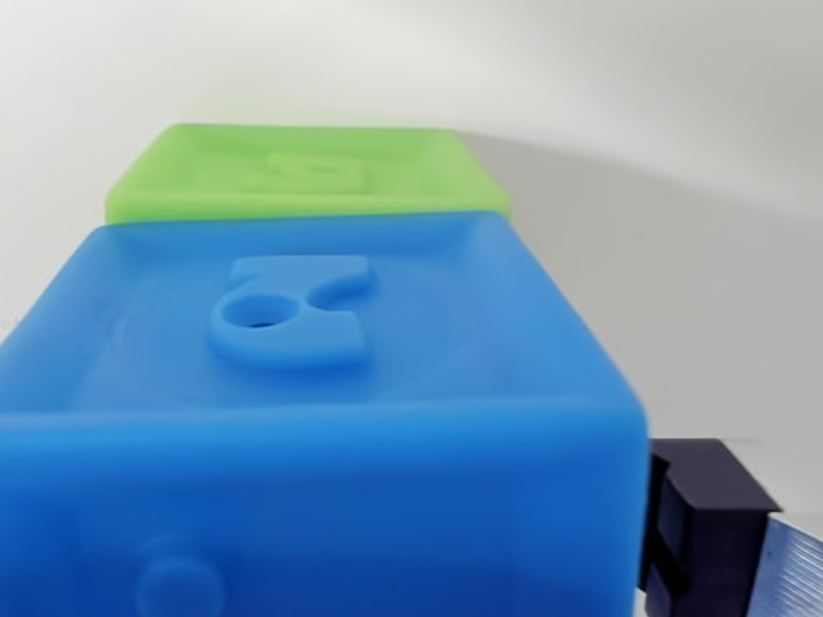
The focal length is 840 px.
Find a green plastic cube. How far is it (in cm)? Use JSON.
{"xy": [305, 174], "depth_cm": 12.9}
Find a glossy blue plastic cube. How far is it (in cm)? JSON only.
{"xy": [289, 449], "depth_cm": 6.4}
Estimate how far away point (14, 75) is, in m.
0.15
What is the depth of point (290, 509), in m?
0.07
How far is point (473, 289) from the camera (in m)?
0.09
